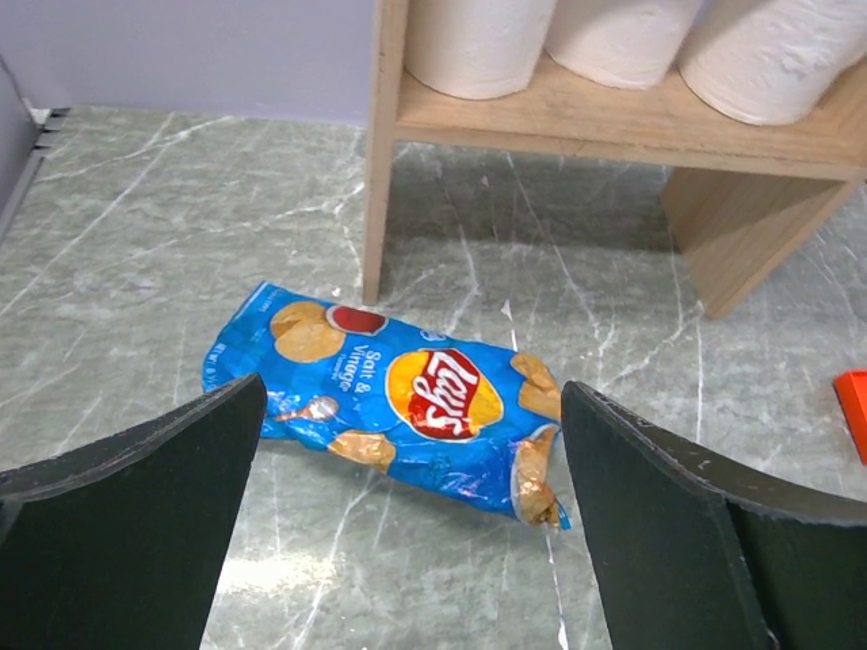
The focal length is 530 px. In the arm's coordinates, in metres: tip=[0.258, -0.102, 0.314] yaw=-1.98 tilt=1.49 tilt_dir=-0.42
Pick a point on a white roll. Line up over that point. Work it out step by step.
White roll: at (470, 48)
Going straight down, the gripper lands at: (355, 580)
Offset right in the picture ≈ 0.036 m
Offset up in the picture ≈ 0.290 m
Picture right, in the arm's axes = (cos(yaw), sin(yaw)) = (cos(-1.98), sin(-1.98)) = (-0.398, -0.917)
Picture up, in the arm's axes = (-sin(yaw), cos(yaw)) = (0.917, -0.398)
Move = offset right × picture right + offset up × picture up = 0.036 × (-0.398, -0.917) + 0.290 × (0.917, -0.398) = (0.252, -0.148) m
Goal = tip + move = (0.258, -0.102) + (0.252, -0.148) = (0.510, -0.250) m
Length of the move = √(0.252² + (-0.148)²) = 0.292 m
Lined up to begin with (within 0.02 m)? 0.292 ≥ 0.02, so no
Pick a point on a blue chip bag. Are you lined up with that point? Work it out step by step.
Blue chip bag: at (453, 416)
Going straight down, the gripper lands at: (355, 580)
Offset right in the picture ≈ 0.059 m
Offset up in the picture ≈ 0.105 m
Picture right, in the arm's axes = (cos(yaw), sin(yaw)) = (cos(-1.98), sin(-1.98)) = (-0.398, -0.917)
Picture up, in the arm's axes = (-sin(yaw), cos(yaw)) = (0.917, -0.398)
Move = offset right × picture right + offset up × picture up = 0.059 × (-0.398, -0.917) + 0.105 × (0.917, -0.398) = (0.073, -0.096) m
Goal = tip + move = (0.258, -0.102) + (0.073, -0.096) = (0.331, -0.198) m
Length of the move = √(0.073² + (-0.096)²) = 0.121 m
Lined up (within 0.02 m)? 0.121 ≥ 0.02, so no
